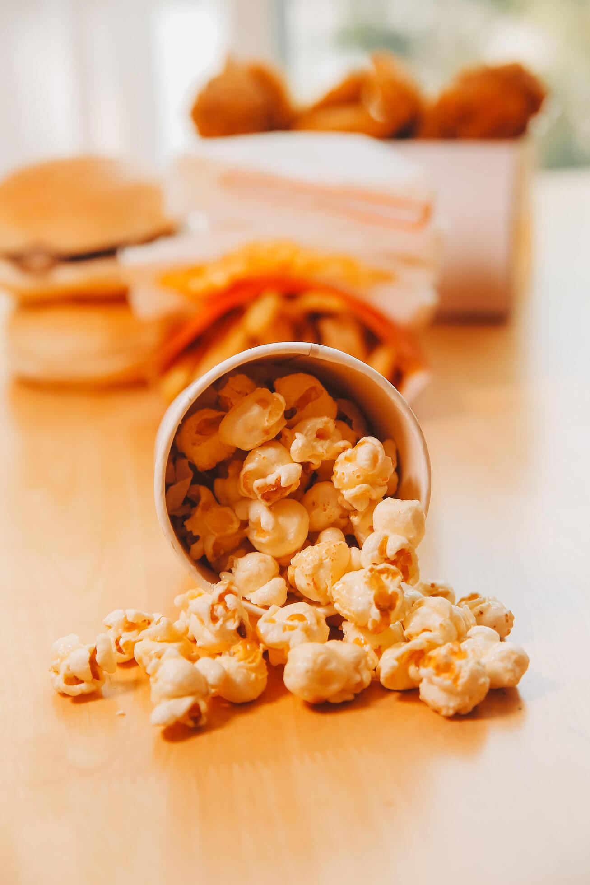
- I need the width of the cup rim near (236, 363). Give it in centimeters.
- Measured across, the cup rim near (236, 363) comes to 7.8 centimeters.
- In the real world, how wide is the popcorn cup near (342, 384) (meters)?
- The popcorn cup near (342, 384) is approximately 0.083 meters in width.
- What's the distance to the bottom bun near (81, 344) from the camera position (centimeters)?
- Seen from the camera, the bottom bun near (81, 344) lies at a depth of 72.4 centimeters.
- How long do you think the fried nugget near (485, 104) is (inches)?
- The longest visible dimension of the fried nugget near (485, 104) is 2.9 inches.
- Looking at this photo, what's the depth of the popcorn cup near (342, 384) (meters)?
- The estimated depth of the popcorn cup near (342, 384) from the camera is 0.477 meters.
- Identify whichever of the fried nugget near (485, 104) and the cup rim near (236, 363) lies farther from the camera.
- In terms of distance to the camera, between the fried nugget near (485, 104) and the cup rim near (236, 363) the larger belongs to the fried nugget.
